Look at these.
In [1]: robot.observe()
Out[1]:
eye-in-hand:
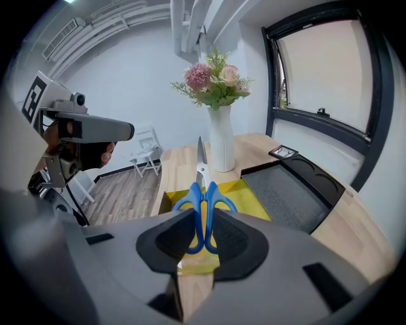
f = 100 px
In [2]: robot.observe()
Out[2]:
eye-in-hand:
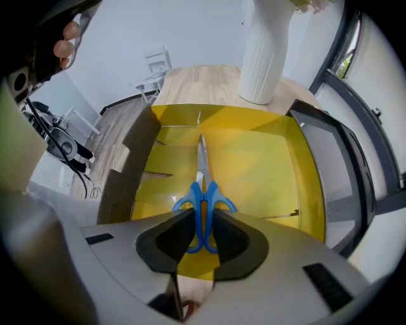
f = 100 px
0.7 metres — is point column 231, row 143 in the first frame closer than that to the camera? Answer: yes
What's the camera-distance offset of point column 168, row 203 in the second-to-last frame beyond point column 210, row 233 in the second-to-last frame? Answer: 0.149 metres
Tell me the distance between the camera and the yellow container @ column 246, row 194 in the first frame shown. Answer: 0.263 metres
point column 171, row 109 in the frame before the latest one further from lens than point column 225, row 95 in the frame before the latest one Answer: yes
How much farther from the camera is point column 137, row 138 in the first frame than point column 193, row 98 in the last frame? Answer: 1.432 metres
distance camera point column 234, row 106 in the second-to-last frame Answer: 0.972 metres
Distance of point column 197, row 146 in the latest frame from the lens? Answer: 0.150 metres
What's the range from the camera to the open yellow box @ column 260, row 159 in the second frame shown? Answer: 0.134 metres
